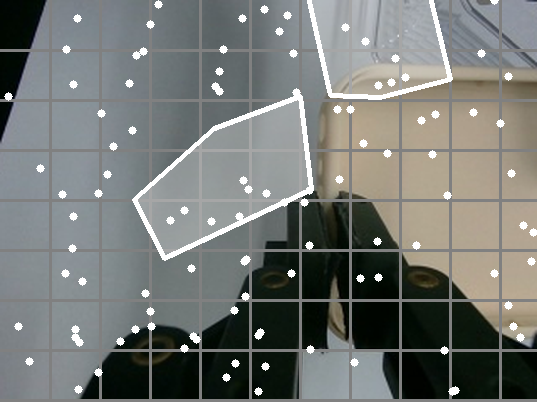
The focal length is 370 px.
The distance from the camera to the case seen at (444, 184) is 96 mm.
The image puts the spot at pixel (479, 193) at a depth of 96 mm.
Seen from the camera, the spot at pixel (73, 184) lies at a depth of 158 mm.
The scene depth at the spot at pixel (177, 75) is 186 mm.
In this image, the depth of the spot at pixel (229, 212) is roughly 188 mm.
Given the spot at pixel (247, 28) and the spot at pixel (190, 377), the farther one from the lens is the spot at pixel (247, 28).
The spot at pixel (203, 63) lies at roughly 194 mm from the camera.
